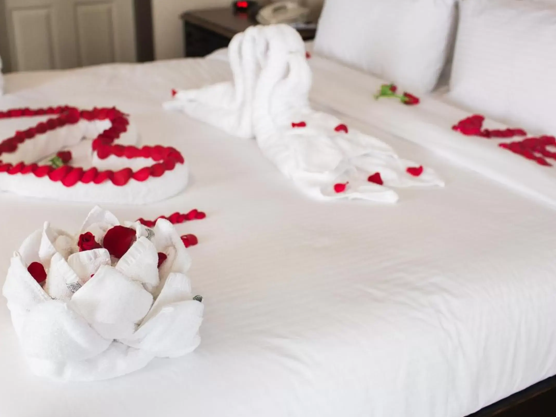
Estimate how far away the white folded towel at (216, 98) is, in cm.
209.6
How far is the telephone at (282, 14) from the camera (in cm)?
336.3
